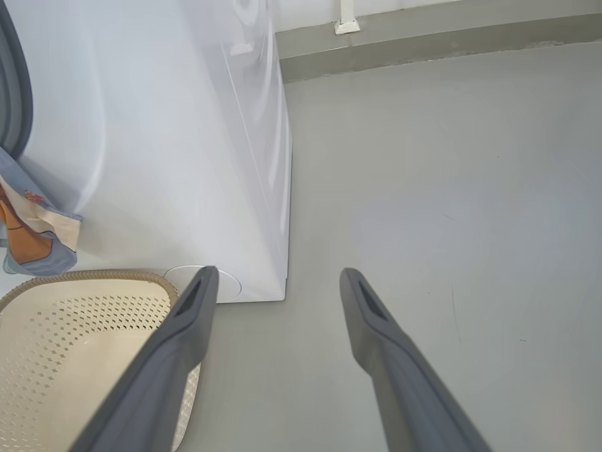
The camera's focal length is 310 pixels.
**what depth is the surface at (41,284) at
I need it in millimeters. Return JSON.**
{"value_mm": 382}

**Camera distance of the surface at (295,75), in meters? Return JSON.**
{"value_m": 0.857}

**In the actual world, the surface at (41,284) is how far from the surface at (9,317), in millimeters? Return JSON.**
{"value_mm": 62}

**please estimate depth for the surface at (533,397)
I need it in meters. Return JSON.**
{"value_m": 0.352}

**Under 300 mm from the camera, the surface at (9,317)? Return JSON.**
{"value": false}

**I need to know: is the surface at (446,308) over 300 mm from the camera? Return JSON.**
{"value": true}

